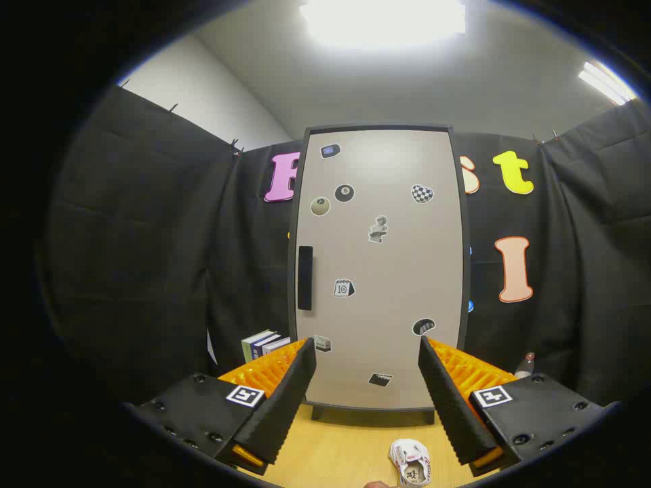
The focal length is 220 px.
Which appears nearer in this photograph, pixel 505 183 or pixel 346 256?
pixel 346 256

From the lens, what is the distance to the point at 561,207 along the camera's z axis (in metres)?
0.534

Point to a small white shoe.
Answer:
(411, 462)

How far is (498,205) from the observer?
0.758 m

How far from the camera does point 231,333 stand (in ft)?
3.471

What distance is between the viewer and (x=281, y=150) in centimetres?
116.9

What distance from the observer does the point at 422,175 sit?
1.378 feet

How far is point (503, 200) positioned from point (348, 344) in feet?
3.097

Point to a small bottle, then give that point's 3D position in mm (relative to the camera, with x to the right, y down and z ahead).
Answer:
(525,364), at (796, 592, 496)

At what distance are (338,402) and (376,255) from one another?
43.5 centimetres

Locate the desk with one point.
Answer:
(340, 454)

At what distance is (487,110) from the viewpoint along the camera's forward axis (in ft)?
4.413

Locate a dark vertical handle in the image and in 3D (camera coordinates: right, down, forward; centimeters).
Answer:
[305, 278], at (-4.3, 7.9, 45.1)

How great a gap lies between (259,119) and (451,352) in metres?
2.381

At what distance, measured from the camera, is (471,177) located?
822 mm

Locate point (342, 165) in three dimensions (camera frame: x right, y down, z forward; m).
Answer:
(0.031, -0.203, 0.475)

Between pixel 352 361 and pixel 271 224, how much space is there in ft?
2.779

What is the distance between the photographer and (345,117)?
2.014 m

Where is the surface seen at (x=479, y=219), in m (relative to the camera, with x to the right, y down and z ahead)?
(0.650, -0.129, 0.786)

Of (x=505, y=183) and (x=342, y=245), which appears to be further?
(x=505, y=183)

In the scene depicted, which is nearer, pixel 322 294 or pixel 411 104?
pixel 322 294
